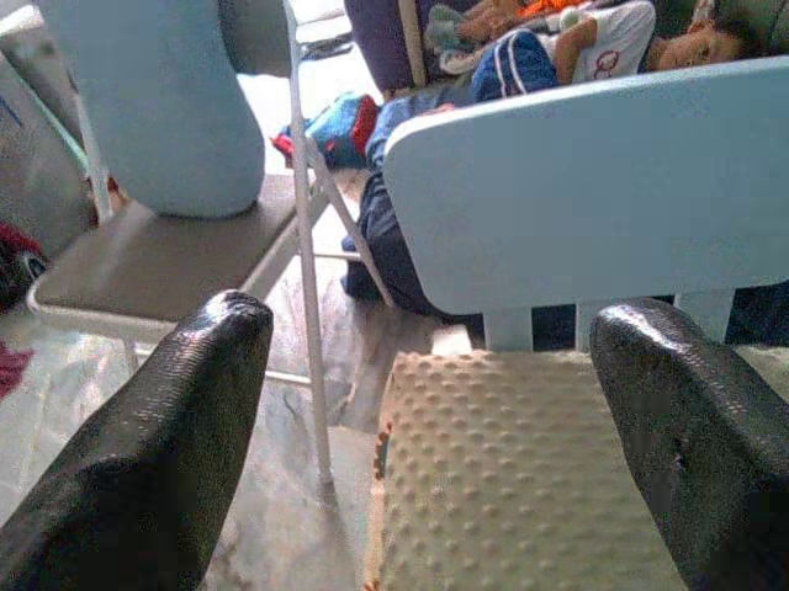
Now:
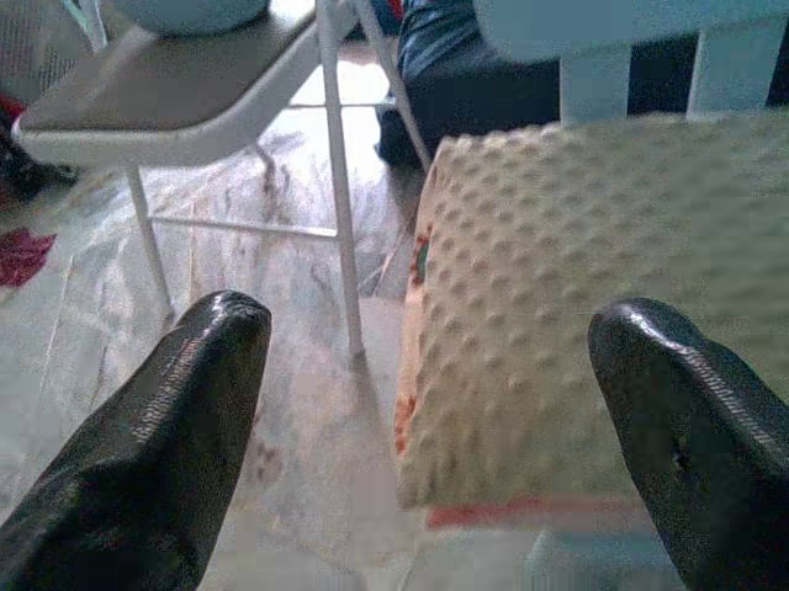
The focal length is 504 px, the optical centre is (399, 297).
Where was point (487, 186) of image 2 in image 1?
[431, 405]
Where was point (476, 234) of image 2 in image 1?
[423, 448]
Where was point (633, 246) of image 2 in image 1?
[531, 472]
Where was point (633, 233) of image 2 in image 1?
[532, 460]
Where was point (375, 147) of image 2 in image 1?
[342, 281]
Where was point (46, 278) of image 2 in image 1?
[21, 397]
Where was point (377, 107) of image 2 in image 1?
[346, 258]
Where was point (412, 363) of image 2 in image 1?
[376, 553]
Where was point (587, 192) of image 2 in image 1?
[502, 420]
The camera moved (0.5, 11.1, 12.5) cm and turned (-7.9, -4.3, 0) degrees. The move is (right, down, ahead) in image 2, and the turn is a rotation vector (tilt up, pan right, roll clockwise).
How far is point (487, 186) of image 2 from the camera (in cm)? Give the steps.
In image 1: (431, 405)
Lens distortion: small
Without the rotation = (431, 405) rotated by (7.9, 4.3, 0) degrees = (468, 334)
Shift in y = 334 - 186 = 148 px
Pixels from centre = 334 - 297 = 37 px
Depth = (focal length · move down - pixels from centre · move ahead) / shift = (504 · 11.1 - 37 · 12.5) / 148 = (5594.4 - 462.5) / 148 = 5131.9 / 148 = 34.7 cm
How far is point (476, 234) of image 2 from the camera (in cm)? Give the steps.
In image 1: (423, 448)
Lens distortion: small
Without the rotation = (423, 448) rotated by (7.9, 4.3, 0) degrees = (460, 375)
Shift in y = 375 - 234 = 141 px
Pixels from centre = 375 - 297 = 78 px
Depth = (focal length · move down - pixels from centre · move ahead) / shift = (504 · 11.1 - 78 · 12.5) / 141 = (5594.4 - 975) / 141 = 4619.4 / 141 = 32.8 cm
